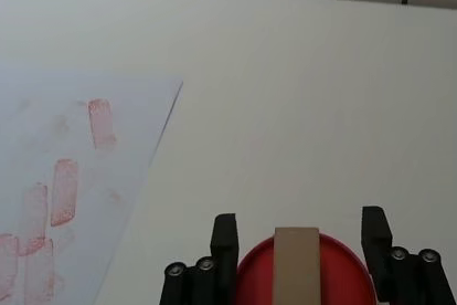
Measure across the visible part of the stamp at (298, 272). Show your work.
Real size ≈ 1.7 cm
Edge pixels: (273, 272), (319, 272)
Size in the image = 319 − 273 = 46 px
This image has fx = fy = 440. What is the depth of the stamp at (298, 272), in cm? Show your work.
Distance = focal length × real size / size in the image = 440 × 1.7 / 46 = 16.3 cm
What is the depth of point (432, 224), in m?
0.22
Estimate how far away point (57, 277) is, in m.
0.20
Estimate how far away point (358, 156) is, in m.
0.25
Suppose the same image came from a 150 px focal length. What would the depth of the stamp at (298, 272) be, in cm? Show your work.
Distance = focal length × real size / size in the image = 150 × 1.7 / 46 = 5.5 cm
